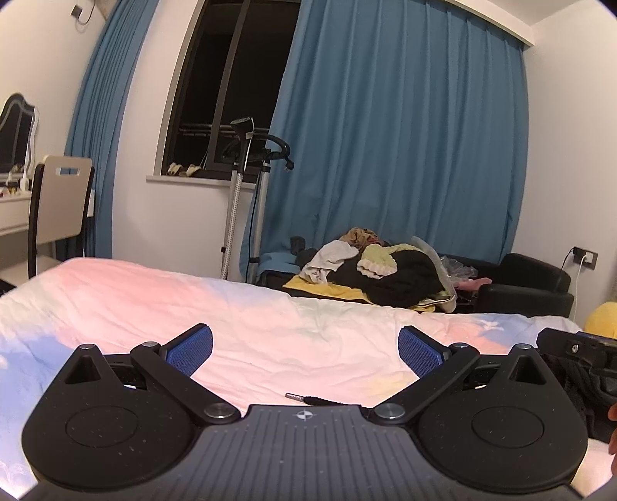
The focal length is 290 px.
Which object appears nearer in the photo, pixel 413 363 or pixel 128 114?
pixel 413 363

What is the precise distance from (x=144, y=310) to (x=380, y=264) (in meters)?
0.965

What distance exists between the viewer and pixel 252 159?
1229mm

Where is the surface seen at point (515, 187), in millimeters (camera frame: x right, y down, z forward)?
(1498, -507, 1581)

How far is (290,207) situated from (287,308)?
1.034m

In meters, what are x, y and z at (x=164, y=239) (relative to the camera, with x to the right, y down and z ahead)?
(-0.838, -0.121, 1.622)

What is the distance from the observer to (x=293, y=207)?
155.6 cm

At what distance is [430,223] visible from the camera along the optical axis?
162.0 cm

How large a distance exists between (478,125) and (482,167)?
281 mm

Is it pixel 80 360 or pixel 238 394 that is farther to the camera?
pixel 238 394

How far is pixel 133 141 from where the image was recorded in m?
1.464

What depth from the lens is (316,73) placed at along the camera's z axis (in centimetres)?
134.0

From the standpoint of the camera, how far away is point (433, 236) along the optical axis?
1.624 meters

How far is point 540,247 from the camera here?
1.413 m

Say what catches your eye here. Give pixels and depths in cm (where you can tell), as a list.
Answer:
- black knit mass [575, 382]
- bed [270, 328]: 51.7 cm

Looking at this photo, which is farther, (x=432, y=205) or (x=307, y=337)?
(x=432, y=205)

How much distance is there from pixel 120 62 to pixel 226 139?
913 mm

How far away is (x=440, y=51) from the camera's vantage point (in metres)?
1.311
